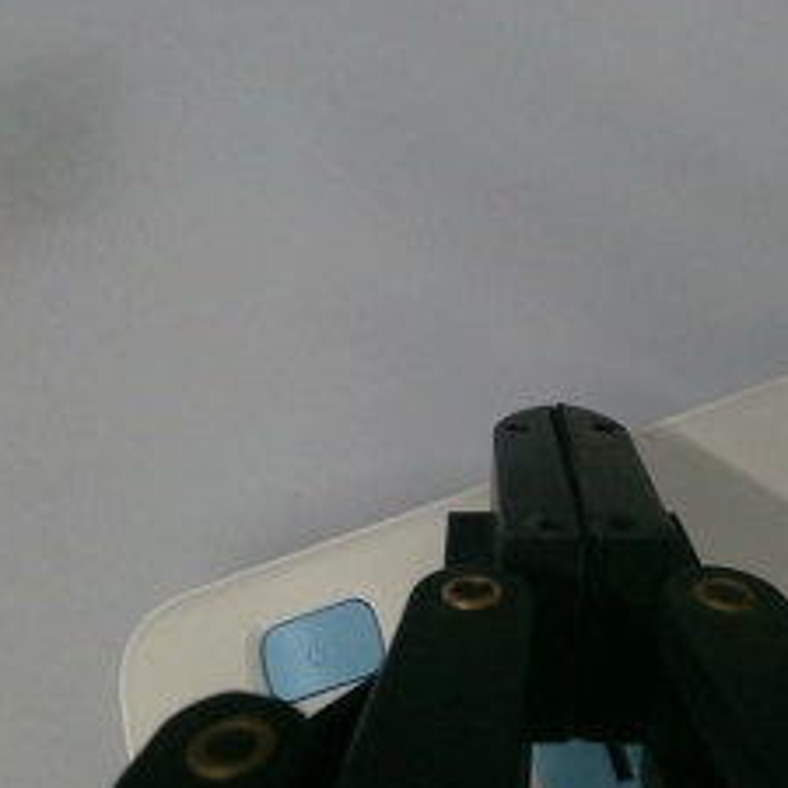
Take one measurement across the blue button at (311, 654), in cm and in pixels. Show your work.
Real size ≈ 1.8 cm
Opposite edges: (267, 669), (380, 631)
Size in pixels = √((380 - 267)² + (669 - 631)²) = 119 px
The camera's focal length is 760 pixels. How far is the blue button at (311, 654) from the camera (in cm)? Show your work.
Depth = focal length · real size / size in pixels = 760 · 1.8 / 119 = 11.5 cm
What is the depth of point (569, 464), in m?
0.09
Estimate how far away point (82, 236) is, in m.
0.18
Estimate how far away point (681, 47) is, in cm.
16.7
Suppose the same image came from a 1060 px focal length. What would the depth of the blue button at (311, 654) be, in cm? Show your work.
Depth = focal length · real size / size in pixels = 1060 · 1.8 / 119 = 16.0 cm
